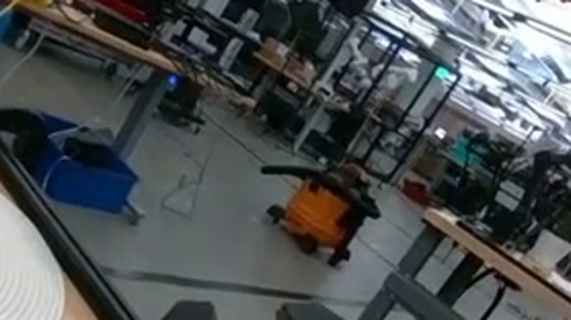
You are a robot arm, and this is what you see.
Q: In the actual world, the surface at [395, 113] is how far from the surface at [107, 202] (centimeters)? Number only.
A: 287.0
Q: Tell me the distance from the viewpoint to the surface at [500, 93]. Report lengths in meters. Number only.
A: 5.089
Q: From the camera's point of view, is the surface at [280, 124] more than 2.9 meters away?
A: Yes
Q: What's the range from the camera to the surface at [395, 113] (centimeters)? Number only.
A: 523.2
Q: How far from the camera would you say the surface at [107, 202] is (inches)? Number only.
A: 114.4
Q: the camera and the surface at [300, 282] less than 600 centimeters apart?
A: Yes
